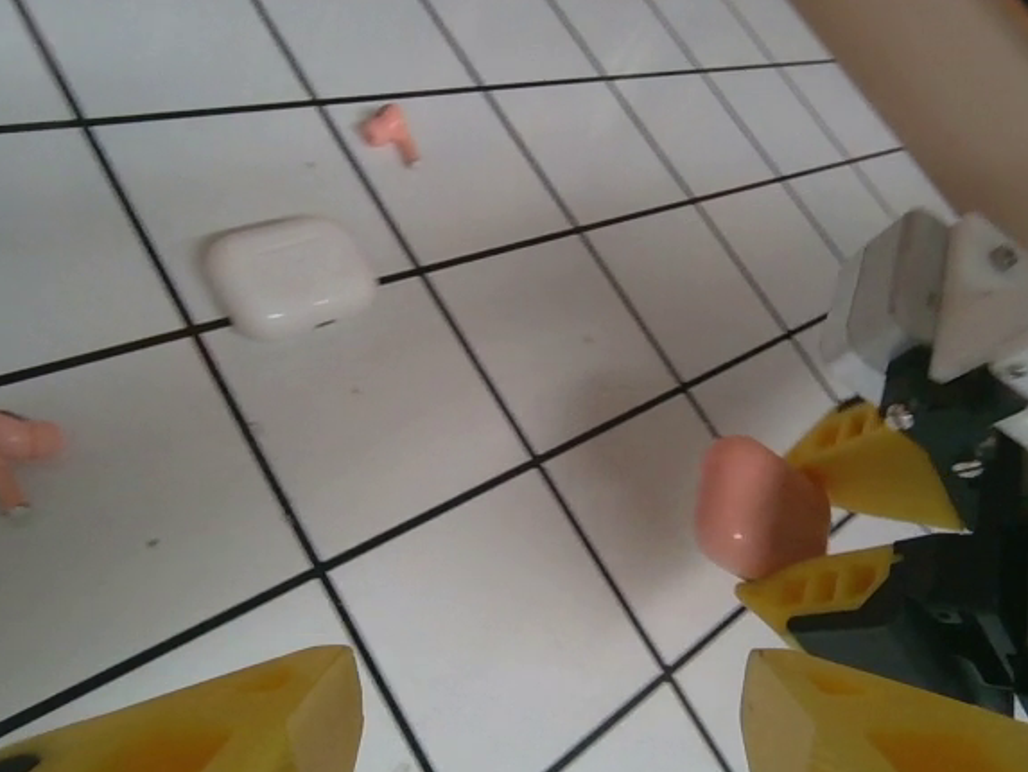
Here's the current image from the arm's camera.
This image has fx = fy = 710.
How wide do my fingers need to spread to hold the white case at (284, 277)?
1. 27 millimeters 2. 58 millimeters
2. 58 millimeters
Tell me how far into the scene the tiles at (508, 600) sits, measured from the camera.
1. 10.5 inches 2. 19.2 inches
1. 10.5 inches
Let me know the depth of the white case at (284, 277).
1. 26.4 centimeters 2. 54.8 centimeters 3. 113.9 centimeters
1. 26.4 centimeters
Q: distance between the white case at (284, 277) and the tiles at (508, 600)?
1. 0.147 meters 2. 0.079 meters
1. 0.147 meters
